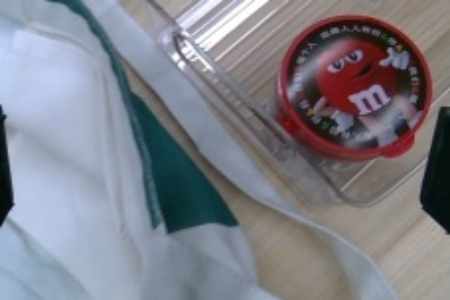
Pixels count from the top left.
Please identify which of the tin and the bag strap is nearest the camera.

tin

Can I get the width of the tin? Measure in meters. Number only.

0.068

